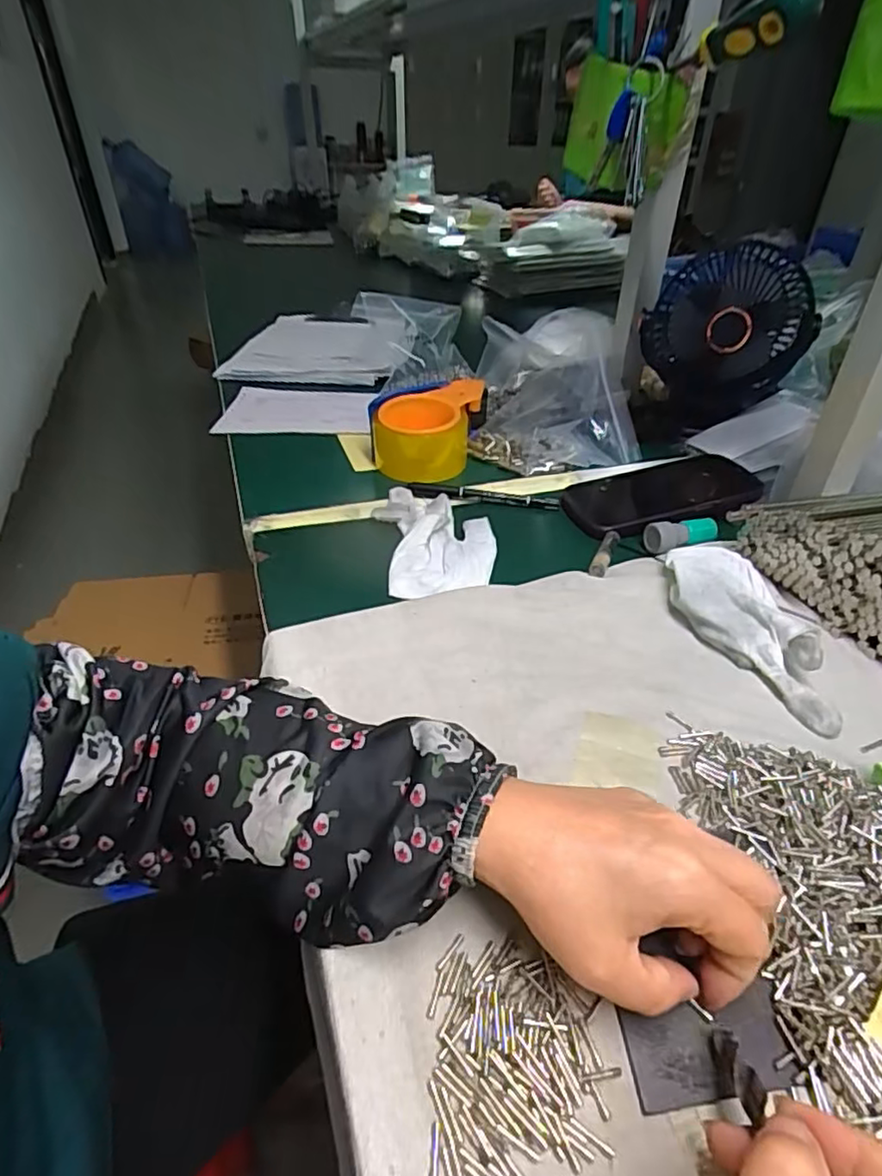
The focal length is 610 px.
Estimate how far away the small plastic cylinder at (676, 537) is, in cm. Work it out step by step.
Opposite edges: (642, 541), (718, 529)
Actual size ≈ 6.4 cm
Size in the image = √((718 − 642)² + (541 − 529)²) = 77 px
Distance from the camera = focal length × actual size ÷ size in the image = 610 × 6.4 ÷ 77 = 50.7 cm
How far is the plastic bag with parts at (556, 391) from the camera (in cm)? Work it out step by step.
Opposite edges: (472, 441), (637, 441)
Actual size ≈ 18.0 cm
Size in the image = 637 − 472 = 165 px
Distance from the camera = focal length × actual size ÷ size in the image = 610 × 18.0 ÷ 165 = 66.5 cm
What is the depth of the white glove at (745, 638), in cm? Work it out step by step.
Opposite edges: (663, 568), (842, 718)
Actual size ≈ 15.9 cm
Size in the image = √((842 − 663)² + (718 − 568)²) = 234 px
Distance from the camera = focal length × actual size ÷ size in the image = 610 × 15.9 ÷ 234 = 41.4 cm
